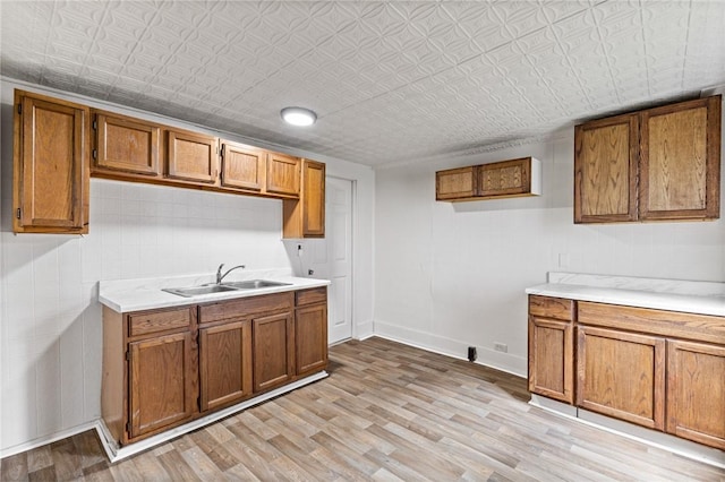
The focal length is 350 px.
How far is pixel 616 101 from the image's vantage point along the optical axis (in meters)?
2.51

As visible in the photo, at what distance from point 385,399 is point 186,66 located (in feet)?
9.36

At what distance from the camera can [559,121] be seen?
116 inches

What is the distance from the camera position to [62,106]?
214 cm

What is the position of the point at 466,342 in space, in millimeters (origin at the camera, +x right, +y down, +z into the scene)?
(1188, 1162, 3980)

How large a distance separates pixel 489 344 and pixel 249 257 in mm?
2711

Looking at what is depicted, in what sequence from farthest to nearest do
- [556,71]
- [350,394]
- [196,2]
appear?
[350,394]
[556,71]
[196,2]

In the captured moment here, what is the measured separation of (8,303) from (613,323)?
405cm

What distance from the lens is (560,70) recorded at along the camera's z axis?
2.09 metres

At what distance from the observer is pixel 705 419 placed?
215 centimetres

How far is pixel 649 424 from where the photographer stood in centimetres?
233

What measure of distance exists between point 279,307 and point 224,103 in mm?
1710

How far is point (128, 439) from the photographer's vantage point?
219 cm

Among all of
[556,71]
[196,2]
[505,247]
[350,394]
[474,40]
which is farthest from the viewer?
[505,247]

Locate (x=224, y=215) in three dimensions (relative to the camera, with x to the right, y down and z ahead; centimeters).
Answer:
(-131, -24, 330)

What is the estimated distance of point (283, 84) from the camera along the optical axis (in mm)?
2301

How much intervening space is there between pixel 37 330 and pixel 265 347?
1511mm

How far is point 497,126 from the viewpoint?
3.10m

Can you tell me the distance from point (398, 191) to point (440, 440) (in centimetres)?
309

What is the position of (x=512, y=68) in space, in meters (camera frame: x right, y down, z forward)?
(0.89, -1.03, 2.07)

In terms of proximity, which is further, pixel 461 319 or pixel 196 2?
pixel 461 319

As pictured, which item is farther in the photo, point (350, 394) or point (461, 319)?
point (461, 319)

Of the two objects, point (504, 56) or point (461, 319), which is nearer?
point (504, 56)
